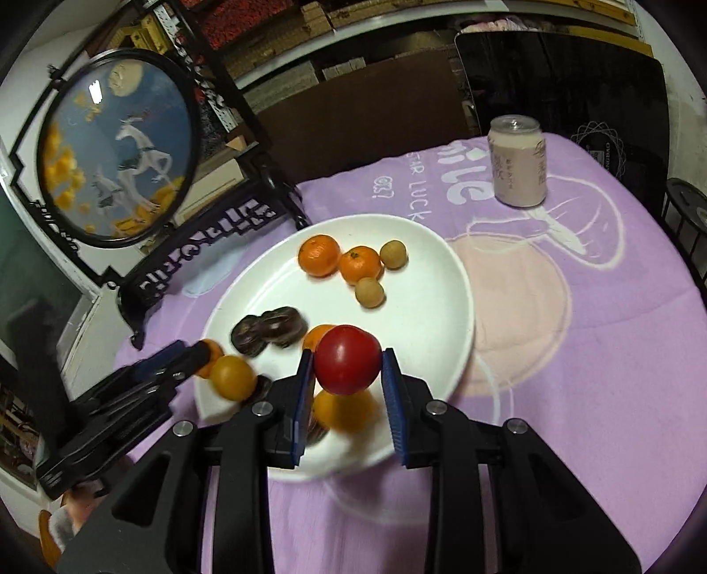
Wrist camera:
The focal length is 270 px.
How far is the spot at 347,332 from me, looking through this camera?
A) 12 cm
B) 8 cm
A)
Which of the spot at 546,317 and the spot at 145,291 is at the front, depth-wise?
A) the spot at 145,291
B) the spot at 546,317
B)
How far away does the spot at 282,261 sit from the point where this was shot?
A) 31 cm
B) 7 cm
C) 15 cm
A)
depth check: the spot at 158,168 beyond the spot at 385,308?
A) Yes
B) No
A)
